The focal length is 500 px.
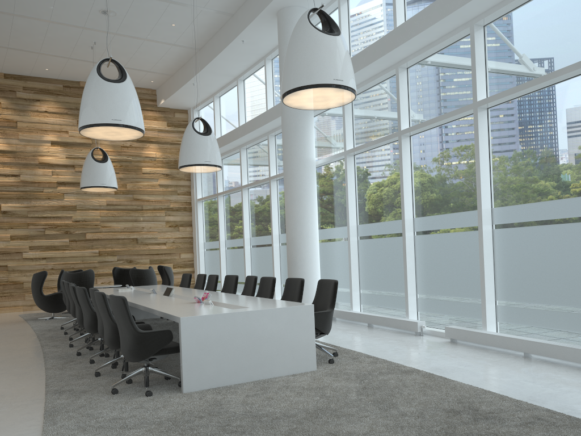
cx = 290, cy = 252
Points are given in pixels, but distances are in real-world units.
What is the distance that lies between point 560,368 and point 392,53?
504 centimetres

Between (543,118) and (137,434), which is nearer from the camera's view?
(137,434)

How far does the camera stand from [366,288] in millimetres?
9285

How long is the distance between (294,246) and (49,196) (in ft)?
28.1

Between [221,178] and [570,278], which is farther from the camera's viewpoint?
[221,178]

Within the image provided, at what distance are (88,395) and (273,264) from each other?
7.59 metres

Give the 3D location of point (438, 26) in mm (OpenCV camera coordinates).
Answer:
(1994, -3054, 6789)

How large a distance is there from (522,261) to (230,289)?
4814 millimetres

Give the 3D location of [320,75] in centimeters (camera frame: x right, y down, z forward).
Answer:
(33, -192, 543)

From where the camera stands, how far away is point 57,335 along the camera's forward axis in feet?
29.6

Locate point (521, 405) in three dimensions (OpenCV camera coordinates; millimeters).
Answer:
(1855, 1225, 4037)

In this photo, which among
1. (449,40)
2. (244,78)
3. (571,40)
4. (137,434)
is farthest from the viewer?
(244,78)

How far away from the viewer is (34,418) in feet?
14.0

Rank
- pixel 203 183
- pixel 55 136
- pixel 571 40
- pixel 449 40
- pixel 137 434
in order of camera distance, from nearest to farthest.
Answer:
1. pixel 137 434
2. pixel 571 40
3. pixel 449 40
4. pixel 55 136
5. pixel 203 183

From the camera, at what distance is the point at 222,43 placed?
11.8 meters

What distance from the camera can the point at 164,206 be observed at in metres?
16.0

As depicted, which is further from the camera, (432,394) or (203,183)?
(203,183)

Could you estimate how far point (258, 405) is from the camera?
4.33 meters

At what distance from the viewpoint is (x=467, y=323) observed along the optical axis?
280 inches

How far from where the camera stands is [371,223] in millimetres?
9095

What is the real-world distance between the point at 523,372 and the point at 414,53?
16.3 ft

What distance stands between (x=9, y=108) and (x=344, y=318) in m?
11.4

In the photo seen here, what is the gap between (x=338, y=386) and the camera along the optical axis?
4804 millimetres
